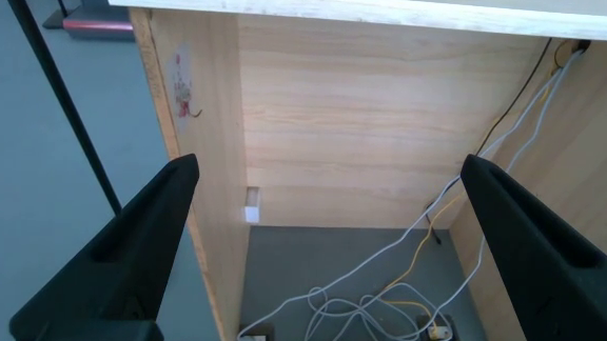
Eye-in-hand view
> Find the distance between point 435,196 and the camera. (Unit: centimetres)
113.4 cm
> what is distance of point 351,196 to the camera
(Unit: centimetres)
111.3 cm
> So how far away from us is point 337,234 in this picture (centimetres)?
120.1 cm
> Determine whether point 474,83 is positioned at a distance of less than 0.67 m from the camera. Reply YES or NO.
NO
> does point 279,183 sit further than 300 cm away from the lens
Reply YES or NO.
NO
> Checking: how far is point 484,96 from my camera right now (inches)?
34.7 in
